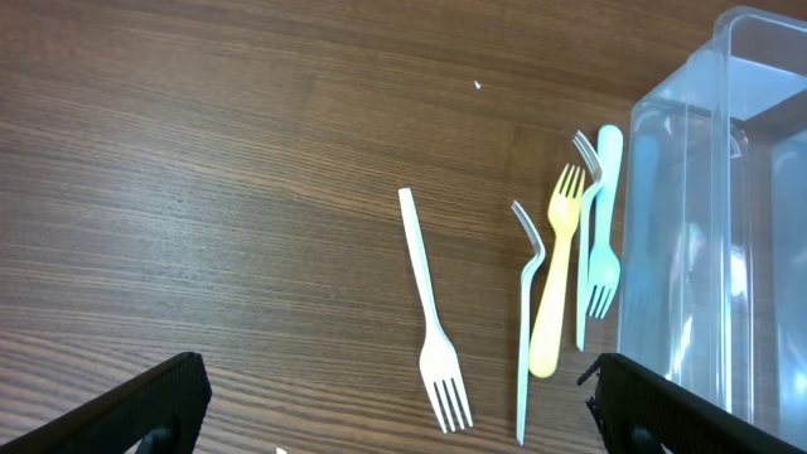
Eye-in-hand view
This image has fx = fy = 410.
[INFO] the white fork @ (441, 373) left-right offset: 0.026 m right
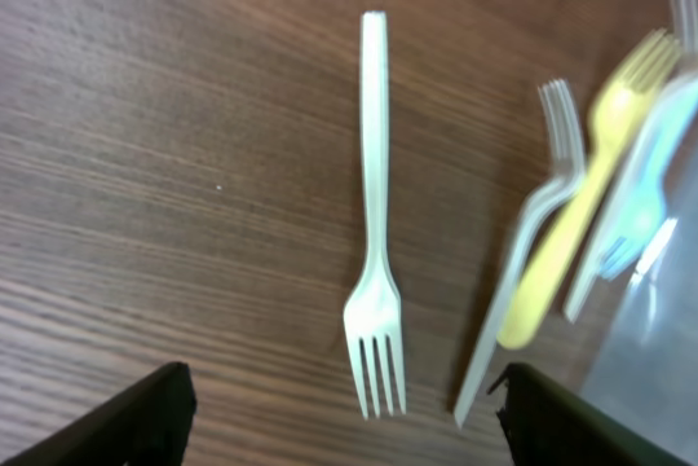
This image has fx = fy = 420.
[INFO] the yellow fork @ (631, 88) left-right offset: 0.133 m right
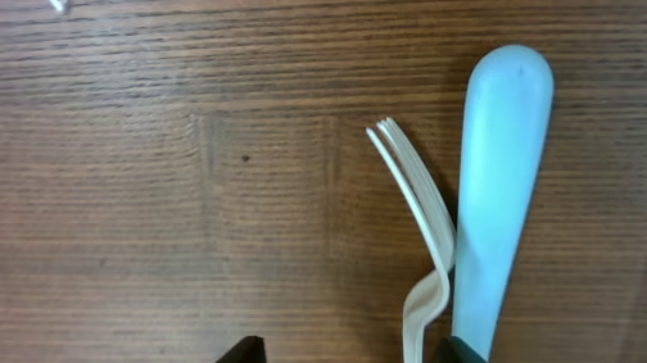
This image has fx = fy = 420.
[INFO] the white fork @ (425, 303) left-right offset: 0.022 m right
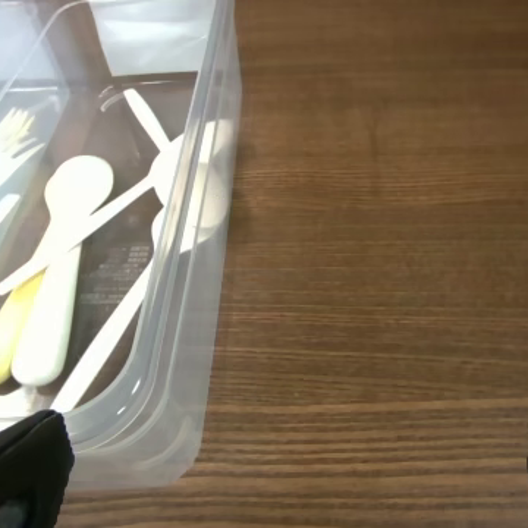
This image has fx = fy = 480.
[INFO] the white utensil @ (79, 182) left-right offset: 0.138 m left
